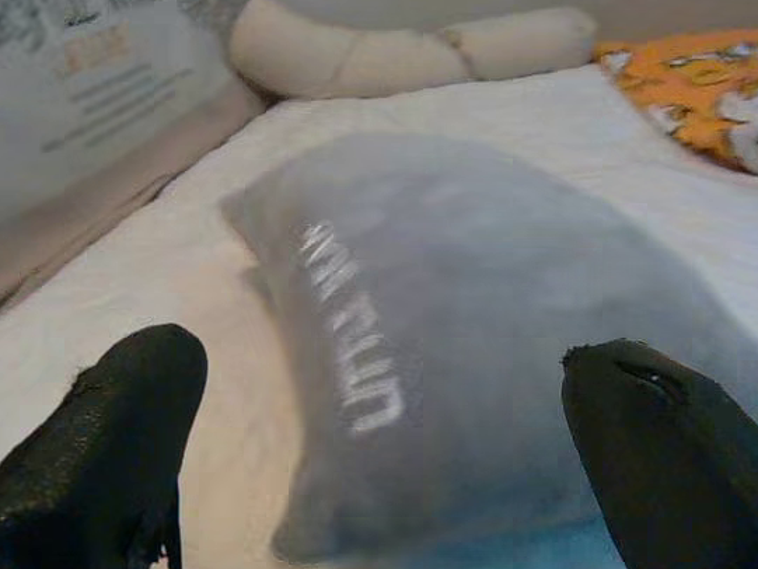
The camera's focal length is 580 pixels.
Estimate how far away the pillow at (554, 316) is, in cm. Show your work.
Physical span ≈ 22.2 cm
Opposite edges: (291, 355), (711, 293)
Span in pixels = sqrt((711 - 291)^2 + (355 - 293)^2) = 425 px
Depth = focal length * physical span / span in pixels = 580 * 22.2 / 425 = 30.3 cm
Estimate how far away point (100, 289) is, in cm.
67.0
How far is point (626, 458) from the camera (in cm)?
8.1
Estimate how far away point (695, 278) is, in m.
0.30
